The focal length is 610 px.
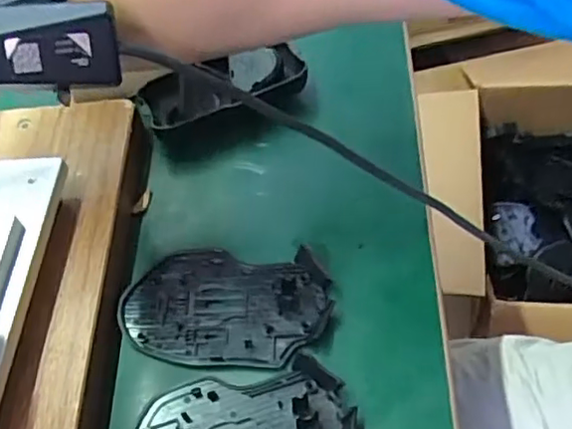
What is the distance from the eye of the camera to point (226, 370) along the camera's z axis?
31.6 cm

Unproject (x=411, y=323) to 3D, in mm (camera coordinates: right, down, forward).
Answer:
(68, 62, 339)

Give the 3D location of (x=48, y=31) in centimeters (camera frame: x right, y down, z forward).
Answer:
(-9.5, -7.1, 24.6)

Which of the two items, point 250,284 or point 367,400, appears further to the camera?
point 250,284

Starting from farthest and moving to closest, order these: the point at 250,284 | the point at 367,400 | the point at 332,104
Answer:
1. the point at 332,104
2. the point at 250,284
3. the point at 367,400

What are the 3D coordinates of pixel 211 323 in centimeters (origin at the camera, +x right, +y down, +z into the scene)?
(-4.2, 6.2, 33.4)

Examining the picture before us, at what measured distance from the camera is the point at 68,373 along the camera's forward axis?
0.295 m

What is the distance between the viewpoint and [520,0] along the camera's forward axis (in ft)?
0.839

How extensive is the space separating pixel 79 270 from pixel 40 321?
36mm

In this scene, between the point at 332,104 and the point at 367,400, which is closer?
the point at 367,400

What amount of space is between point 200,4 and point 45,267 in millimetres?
165

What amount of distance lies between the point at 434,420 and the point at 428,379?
0.073 feet

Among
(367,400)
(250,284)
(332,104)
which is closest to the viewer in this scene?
(367,400)

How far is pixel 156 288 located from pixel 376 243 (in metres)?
0.133

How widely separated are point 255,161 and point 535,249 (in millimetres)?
524

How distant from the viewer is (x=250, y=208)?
1.282 feet

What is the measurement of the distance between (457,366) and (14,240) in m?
0.344

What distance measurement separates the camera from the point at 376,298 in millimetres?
350

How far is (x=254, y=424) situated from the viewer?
298 mm

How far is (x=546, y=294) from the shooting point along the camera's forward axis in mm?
780

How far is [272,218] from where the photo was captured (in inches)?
15.11

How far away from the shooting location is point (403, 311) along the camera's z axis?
1.128 ft
